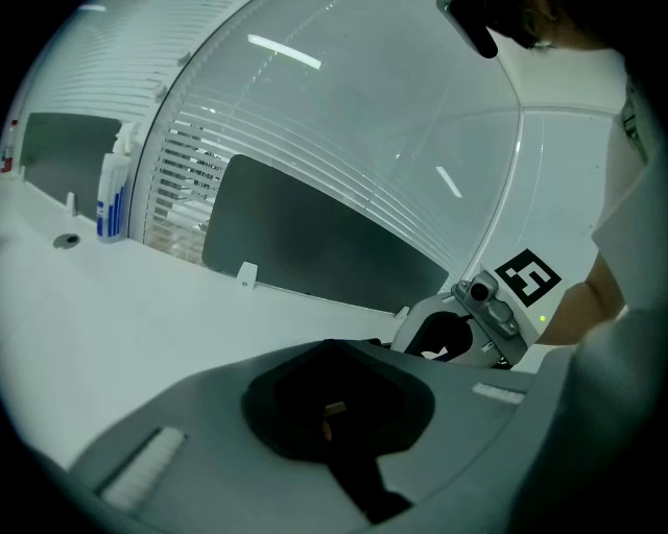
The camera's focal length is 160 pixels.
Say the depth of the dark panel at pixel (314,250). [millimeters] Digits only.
352
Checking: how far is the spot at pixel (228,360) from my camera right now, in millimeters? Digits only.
174
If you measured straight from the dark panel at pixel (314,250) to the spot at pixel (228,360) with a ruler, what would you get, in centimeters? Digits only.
26.3
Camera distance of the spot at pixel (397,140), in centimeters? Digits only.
33.5
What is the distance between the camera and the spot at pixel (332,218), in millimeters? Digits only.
332
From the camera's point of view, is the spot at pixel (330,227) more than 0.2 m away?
yes
